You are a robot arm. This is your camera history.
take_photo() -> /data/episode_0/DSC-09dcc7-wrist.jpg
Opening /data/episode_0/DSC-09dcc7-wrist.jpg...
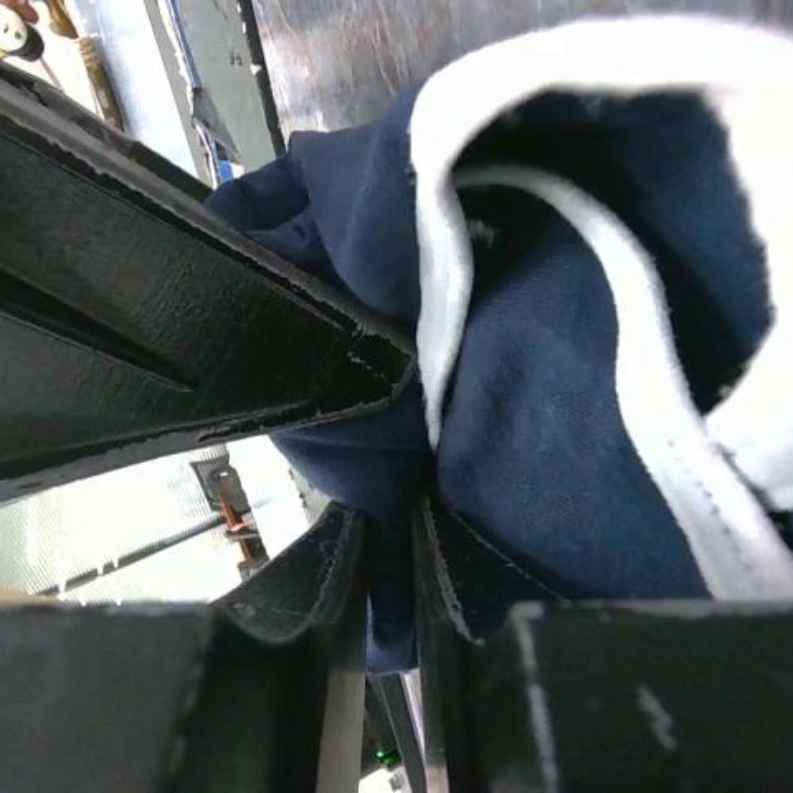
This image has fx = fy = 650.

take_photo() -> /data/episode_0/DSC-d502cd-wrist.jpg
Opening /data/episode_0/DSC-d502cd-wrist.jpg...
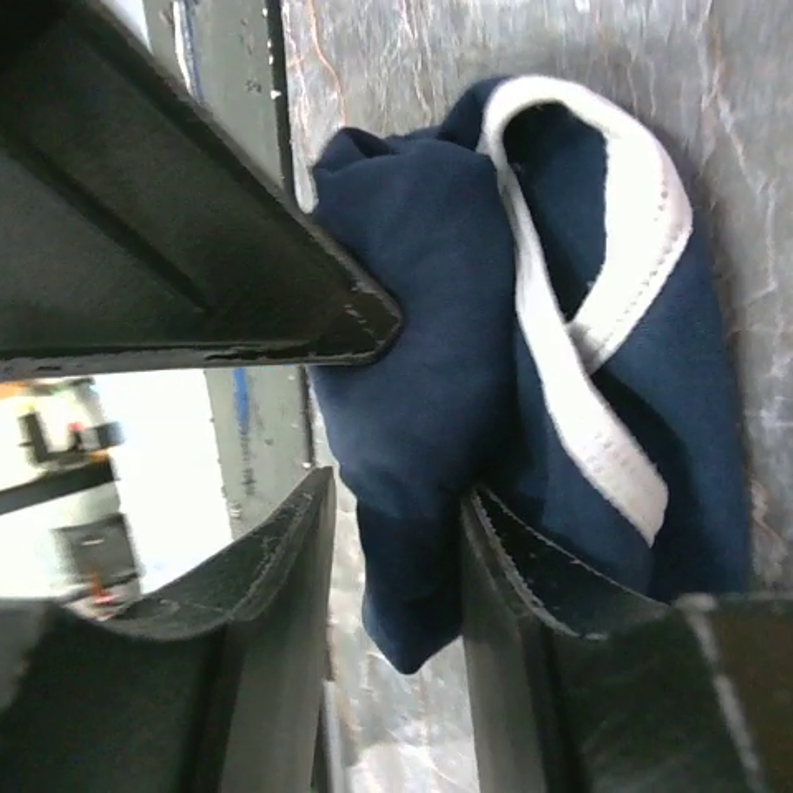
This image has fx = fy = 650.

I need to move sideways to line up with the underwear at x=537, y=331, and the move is 0.025 m right.
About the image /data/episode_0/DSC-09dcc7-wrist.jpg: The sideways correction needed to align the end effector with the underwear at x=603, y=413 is 0.025 m right.
